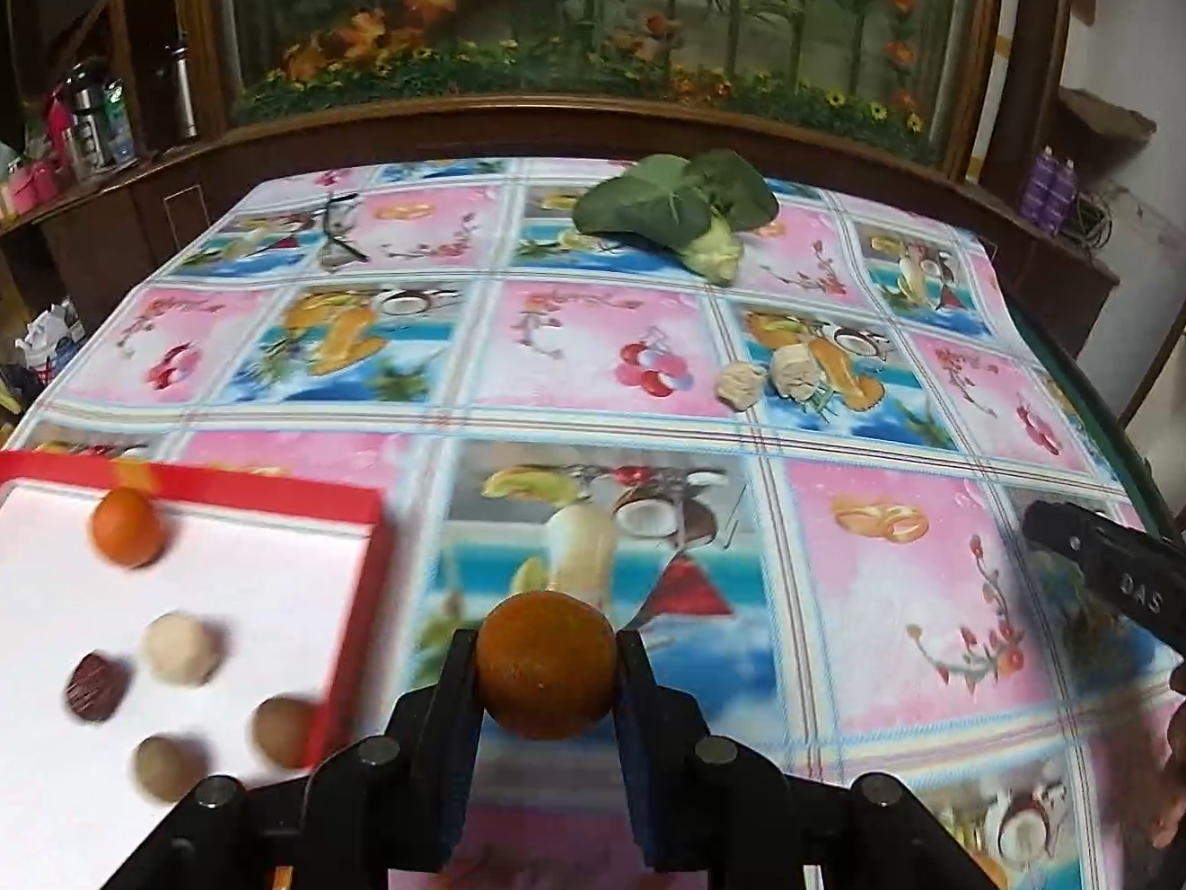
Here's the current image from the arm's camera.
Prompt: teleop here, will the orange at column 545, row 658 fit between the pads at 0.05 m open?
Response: Yep.

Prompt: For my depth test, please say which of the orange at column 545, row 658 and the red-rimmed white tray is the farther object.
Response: It would be the red-rimmed white tray.

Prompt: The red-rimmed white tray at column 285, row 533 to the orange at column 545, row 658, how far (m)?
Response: Approximately 0.133 m.

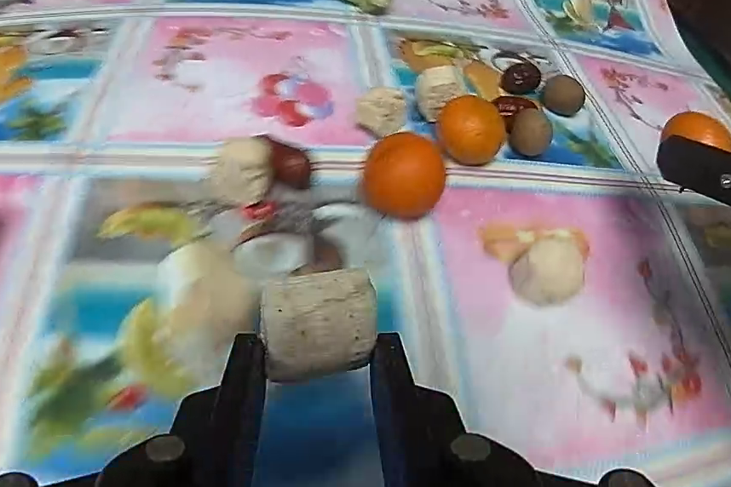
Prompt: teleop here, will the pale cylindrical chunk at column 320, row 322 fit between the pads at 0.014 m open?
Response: Nope.

